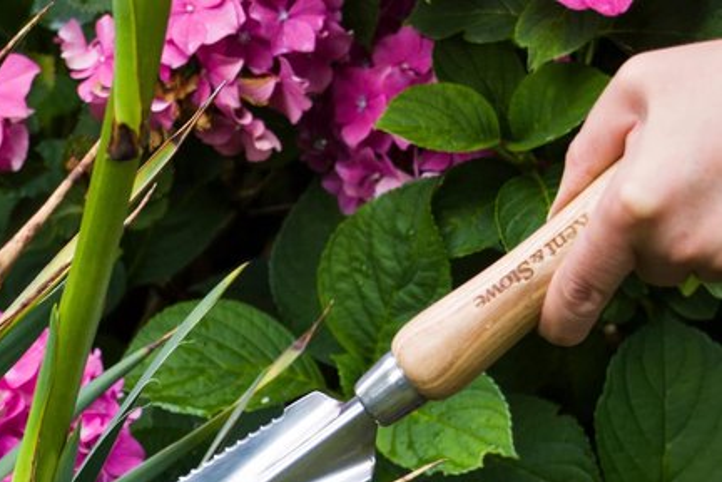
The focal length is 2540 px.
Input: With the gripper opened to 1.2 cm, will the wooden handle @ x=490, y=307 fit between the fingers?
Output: Nope
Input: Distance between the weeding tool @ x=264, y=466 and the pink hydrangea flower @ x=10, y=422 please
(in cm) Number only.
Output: 24.3
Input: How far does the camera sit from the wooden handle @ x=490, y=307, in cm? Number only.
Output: 92.5
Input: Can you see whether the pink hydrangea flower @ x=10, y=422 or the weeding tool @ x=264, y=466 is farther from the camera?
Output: pink hydrangea flower
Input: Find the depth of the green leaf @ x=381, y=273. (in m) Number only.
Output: 1.181
